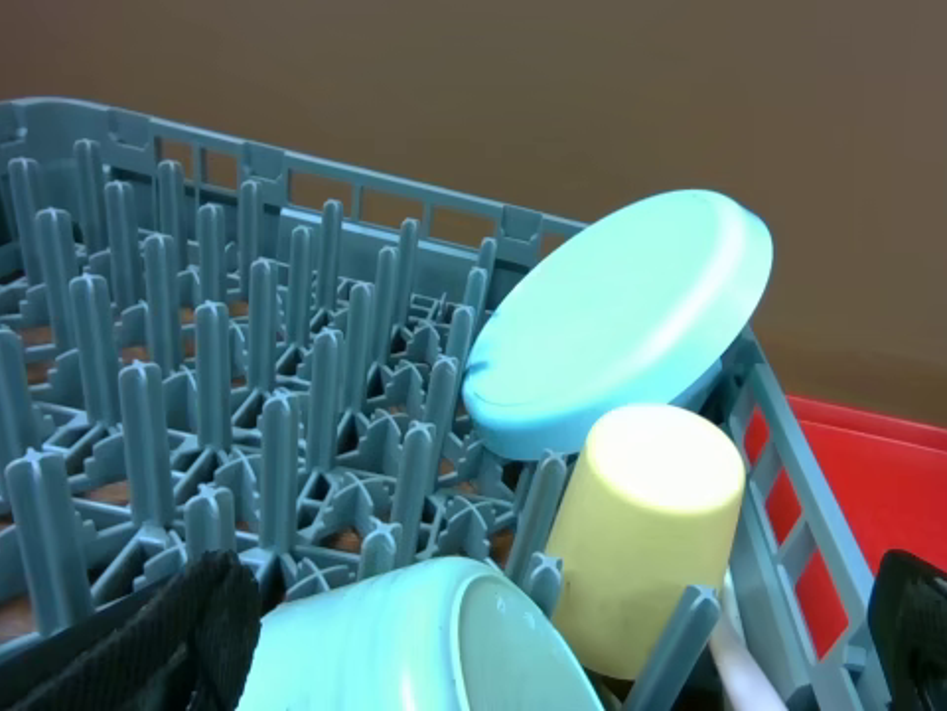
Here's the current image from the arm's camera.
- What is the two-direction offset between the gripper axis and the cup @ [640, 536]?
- 2.7 centimeters to the right and 8.1 centimeters down
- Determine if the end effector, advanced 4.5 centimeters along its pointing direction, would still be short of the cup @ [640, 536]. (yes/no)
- yes
